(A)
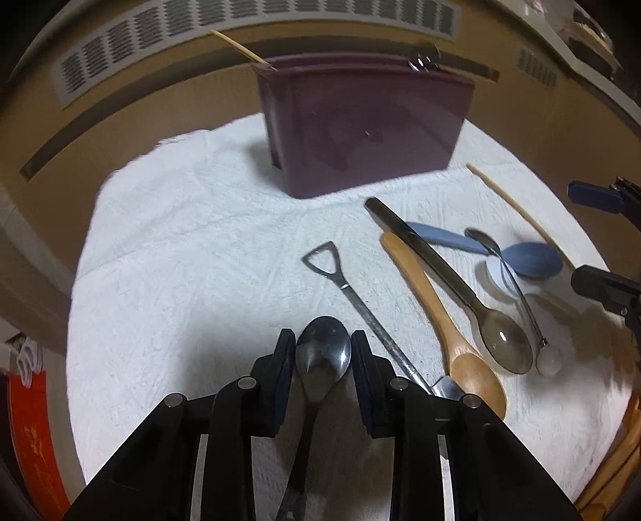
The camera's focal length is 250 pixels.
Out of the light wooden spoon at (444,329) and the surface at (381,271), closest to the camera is the light wooden spoon at (444,329).
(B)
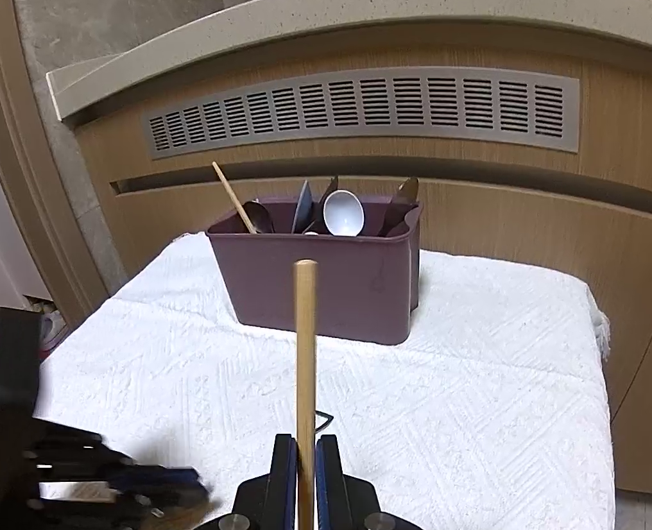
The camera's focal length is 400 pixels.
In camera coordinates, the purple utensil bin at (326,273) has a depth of 12.8 in.
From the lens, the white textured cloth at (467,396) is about 10.9 in away.
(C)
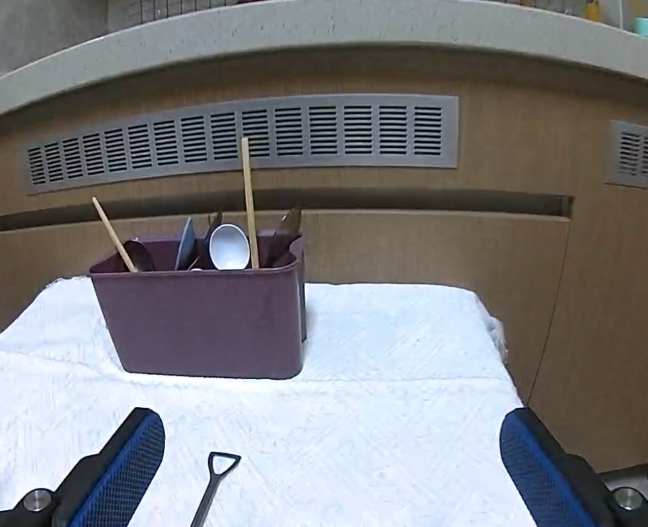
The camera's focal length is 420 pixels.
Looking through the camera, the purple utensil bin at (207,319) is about 12.7 in away.
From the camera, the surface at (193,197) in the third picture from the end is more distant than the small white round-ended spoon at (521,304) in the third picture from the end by 2.3 in.
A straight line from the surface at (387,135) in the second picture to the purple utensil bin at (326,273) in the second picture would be 7.9 in long.
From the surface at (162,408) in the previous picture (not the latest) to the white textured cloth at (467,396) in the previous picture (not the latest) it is 10.0 in.
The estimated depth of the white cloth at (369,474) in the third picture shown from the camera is 9.8 in.
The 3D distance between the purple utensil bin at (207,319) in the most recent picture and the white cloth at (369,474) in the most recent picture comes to 6.8 in.
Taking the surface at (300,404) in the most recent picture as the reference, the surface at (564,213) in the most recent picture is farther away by 4.9 in.
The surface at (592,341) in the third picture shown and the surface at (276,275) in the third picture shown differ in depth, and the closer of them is the surface at (276,275) in the third picture shown.
